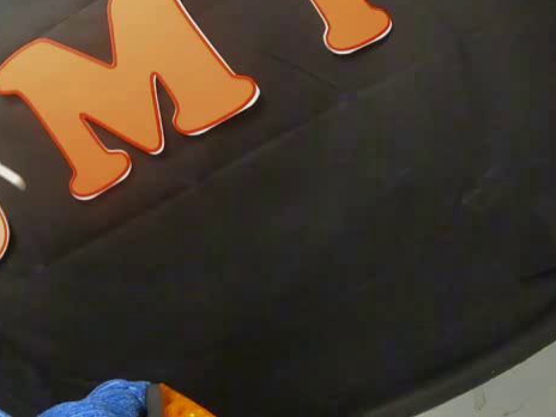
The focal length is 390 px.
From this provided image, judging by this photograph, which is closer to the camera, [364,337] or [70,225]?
[70,225]

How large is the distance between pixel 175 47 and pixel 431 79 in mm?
479

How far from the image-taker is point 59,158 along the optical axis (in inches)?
21.58

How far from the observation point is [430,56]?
0.660m

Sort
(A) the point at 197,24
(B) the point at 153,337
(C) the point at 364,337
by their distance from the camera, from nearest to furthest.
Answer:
(A) the point at 197,24, (B) the point at 153,337, (C) the point at 364,337

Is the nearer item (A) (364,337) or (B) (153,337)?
(B) (153,337)

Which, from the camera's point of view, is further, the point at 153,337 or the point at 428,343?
the point at 428,343

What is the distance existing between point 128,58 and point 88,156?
19.8 centimetres

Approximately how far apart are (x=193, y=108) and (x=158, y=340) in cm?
50.6

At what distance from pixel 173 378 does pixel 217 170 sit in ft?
1.698

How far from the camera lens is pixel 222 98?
0.595 m

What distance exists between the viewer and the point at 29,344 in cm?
63.9

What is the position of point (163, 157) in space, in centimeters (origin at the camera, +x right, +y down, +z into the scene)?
(-18.1, -9.4, 59.6)

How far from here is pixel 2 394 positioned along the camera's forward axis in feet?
2.096

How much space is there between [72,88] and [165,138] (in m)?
0.182

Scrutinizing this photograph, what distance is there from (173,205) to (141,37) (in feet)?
1.062

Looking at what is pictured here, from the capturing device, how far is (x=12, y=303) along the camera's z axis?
1.954 ft

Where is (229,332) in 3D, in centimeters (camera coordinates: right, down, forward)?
(-8.5, 27.9, 73.3)

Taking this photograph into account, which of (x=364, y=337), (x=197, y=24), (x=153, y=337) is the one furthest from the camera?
(x=364, y=337)

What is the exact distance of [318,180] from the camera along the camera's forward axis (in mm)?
671

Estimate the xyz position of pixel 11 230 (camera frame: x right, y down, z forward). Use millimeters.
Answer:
(-458, 42, 551)

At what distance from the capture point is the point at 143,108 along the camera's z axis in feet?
1.861

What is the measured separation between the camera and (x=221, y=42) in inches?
22.68
